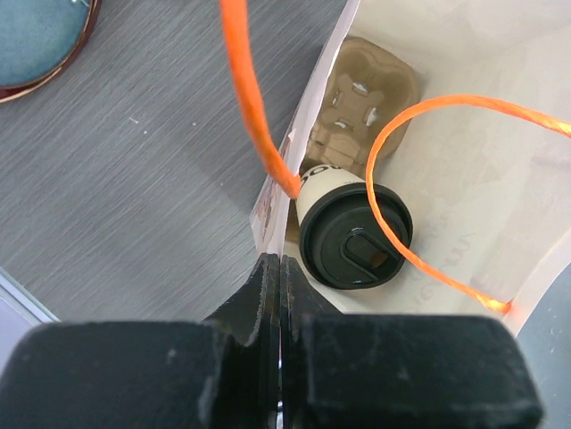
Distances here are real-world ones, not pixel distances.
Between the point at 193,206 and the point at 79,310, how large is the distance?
198 mm

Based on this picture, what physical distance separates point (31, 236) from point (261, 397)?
0.460 metres

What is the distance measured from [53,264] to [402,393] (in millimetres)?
490

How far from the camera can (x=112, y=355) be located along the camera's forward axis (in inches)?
1.26

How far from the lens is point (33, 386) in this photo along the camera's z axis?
30 mm

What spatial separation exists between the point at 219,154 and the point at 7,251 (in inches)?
11.13

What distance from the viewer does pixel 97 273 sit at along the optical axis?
425 mm

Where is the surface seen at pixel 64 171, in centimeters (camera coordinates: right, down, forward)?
(-25.4, -5.2, 39.8)

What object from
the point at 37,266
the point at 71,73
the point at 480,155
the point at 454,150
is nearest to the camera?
the point at 480,155

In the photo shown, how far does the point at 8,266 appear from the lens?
16.51 inches

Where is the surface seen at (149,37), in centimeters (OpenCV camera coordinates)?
(-14.6, -19.2, 37.1)

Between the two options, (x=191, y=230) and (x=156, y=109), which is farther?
(x=191, y=230)

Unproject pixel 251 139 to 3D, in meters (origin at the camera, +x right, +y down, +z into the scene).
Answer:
(-0.040, -0.087, 0.398)

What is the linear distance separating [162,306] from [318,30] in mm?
370

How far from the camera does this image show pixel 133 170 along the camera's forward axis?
1.313 ft

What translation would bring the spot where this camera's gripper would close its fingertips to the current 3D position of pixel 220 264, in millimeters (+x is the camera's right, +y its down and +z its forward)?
(-77, 40, 278)

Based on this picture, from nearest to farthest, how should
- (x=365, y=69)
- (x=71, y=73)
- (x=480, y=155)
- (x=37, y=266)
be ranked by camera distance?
(x=480, y=155), (x=365, y=69), (x=71, y=73), (x=37, y=266)

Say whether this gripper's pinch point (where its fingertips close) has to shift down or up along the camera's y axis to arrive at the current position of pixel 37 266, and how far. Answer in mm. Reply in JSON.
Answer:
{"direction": "down", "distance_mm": 43}

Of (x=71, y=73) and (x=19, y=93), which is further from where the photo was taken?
(x=71, y=73)

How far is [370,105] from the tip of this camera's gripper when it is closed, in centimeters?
24.8

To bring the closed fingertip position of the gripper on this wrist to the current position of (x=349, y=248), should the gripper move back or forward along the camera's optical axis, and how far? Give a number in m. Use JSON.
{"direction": "forward", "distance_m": 0.101}

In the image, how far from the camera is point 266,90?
1.267 feet

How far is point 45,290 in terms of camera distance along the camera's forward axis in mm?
427

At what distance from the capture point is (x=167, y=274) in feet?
1.405

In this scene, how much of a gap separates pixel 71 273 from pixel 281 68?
13.72 inches

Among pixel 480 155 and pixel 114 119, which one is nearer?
pixel 480 155

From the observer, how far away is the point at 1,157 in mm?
392
